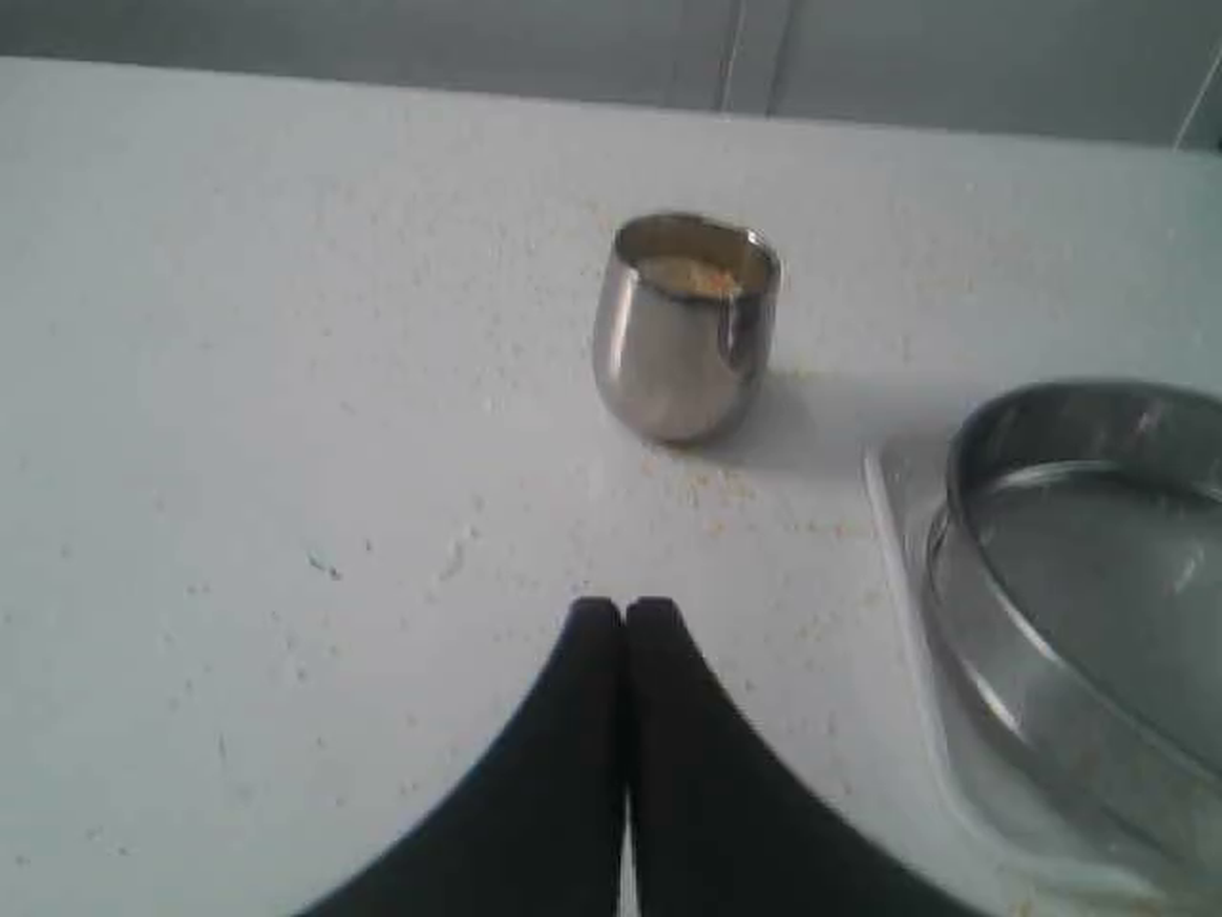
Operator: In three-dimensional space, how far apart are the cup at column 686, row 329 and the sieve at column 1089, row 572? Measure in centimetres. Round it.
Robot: 17cm
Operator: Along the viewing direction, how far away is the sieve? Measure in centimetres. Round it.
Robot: 35cm
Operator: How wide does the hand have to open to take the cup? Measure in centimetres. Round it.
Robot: 7cm
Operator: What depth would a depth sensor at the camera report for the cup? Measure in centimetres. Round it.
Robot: 35cm
